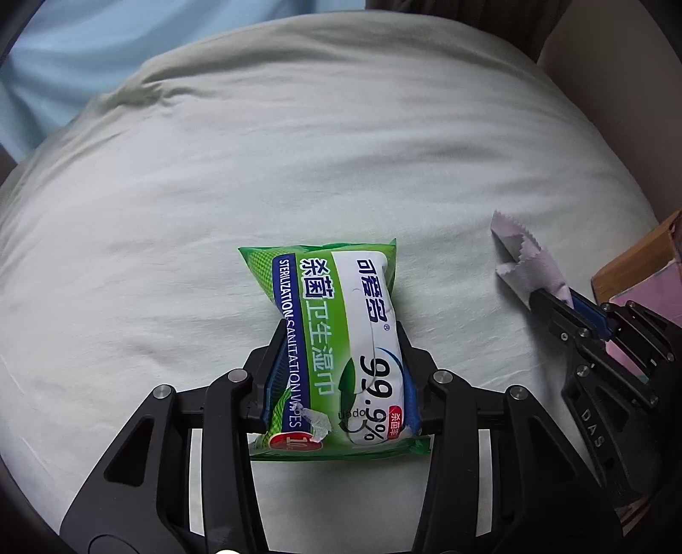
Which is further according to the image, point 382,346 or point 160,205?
point 160,205

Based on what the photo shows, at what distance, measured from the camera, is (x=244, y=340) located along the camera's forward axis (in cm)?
13.0

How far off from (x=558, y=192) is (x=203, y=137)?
362 millimetres

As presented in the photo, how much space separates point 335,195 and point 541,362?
0.18 m

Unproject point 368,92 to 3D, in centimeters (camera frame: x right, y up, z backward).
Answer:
(3.1, 18.4, -23.1)

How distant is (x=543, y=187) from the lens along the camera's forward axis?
201 millimetres

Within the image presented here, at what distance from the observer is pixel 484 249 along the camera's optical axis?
16.3 cm

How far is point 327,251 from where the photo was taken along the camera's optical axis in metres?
0.11

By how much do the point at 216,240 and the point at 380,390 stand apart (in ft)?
0.42

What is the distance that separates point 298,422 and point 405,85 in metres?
0.32

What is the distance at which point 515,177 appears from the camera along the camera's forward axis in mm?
200

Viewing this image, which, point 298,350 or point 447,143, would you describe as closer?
point 298,350

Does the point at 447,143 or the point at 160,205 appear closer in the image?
the point at 160,205

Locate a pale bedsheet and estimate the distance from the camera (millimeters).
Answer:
(299, 149), 189 millimeters

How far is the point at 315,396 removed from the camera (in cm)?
7.8

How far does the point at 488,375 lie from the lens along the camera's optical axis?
0.13 metres

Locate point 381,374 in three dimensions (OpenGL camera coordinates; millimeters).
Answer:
(14, -36, -82)

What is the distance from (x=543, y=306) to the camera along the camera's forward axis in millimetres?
125
